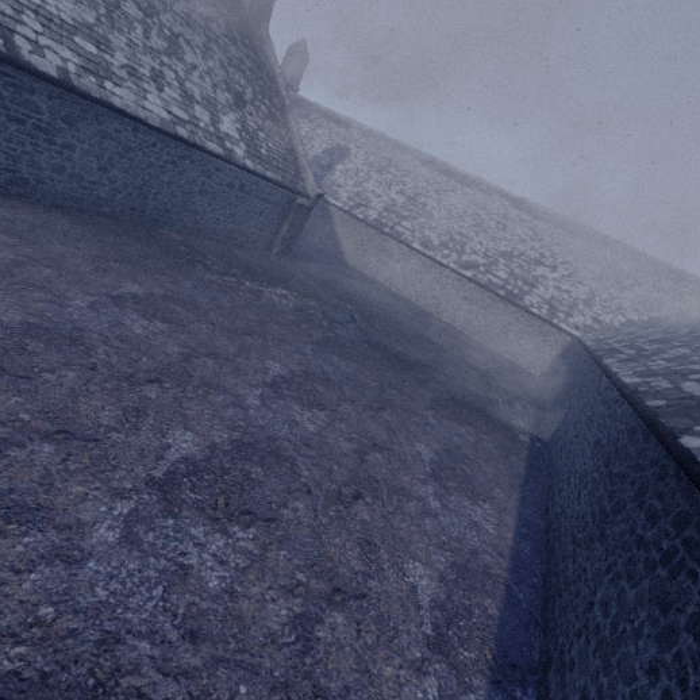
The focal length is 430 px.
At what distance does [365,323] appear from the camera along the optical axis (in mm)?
15474

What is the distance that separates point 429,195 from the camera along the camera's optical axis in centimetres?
2880

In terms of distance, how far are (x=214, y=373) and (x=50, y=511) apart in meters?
3.58

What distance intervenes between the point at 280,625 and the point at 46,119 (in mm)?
11248

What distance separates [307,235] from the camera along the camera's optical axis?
2894 centimetres

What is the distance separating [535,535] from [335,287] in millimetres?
13328

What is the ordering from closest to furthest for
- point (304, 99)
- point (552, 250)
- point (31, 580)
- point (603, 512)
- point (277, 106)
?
1. point (31, 580)
2. point (603, 512)
3. point (277, 106)
4. point (552, 250)
5. point (304, 99)

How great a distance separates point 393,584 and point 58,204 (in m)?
11.6

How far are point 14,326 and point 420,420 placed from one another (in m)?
7.49

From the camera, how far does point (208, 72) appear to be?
1417 centimetres

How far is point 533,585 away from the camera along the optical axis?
6.26 m

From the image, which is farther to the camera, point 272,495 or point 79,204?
point 79,204

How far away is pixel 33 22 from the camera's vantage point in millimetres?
8938

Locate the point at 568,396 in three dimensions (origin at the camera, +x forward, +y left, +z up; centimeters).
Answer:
(1451, -737, -154)

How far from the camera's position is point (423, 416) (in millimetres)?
10065

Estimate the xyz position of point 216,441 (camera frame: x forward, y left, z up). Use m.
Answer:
(5.77, 1.74, -1.18)

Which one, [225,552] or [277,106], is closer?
[225,552]

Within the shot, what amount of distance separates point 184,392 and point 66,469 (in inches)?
85.9

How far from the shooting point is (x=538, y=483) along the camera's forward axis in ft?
32.2

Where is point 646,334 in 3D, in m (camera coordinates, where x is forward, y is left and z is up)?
(15.88, -11.04, 0.61)

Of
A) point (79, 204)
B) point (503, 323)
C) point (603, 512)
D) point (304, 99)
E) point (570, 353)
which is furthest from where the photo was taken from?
point (304, 99)

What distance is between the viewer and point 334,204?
90.8 feet

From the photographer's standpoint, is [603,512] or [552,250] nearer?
[603,512]
